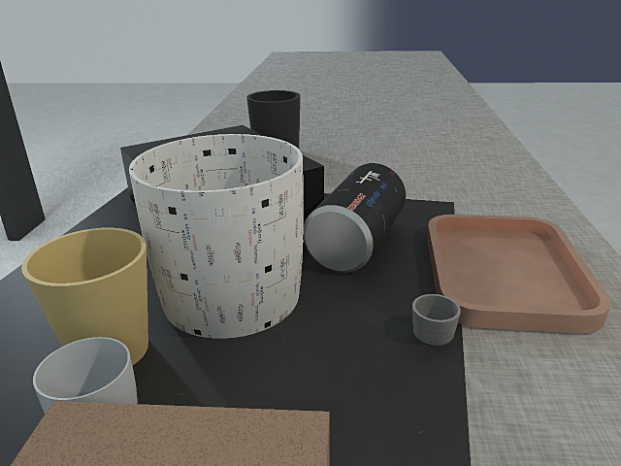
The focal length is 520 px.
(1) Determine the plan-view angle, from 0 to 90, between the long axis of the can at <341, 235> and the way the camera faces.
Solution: 24°
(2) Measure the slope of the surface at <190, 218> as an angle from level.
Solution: 90°
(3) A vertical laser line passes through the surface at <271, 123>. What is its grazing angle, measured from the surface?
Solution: 3°
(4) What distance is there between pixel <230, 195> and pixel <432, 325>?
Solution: 0.17 metres
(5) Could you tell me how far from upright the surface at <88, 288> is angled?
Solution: 7°
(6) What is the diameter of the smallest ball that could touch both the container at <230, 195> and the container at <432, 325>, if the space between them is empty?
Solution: 0.09 metres
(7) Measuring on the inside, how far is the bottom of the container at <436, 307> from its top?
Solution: 0.02 metres
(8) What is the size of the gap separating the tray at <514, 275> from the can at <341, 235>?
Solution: 0.03 metres
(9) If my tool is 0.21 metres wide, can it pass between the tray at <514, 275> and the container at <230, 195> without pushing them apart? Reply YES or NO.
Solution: NO
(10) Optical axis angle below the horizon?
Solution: 28°
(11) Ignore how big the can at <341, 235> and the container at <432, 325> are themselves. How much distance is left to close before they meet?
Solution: 0.07 metres
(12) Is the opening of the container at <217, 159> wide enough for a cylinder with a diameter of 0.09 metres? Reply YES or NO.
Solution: YES
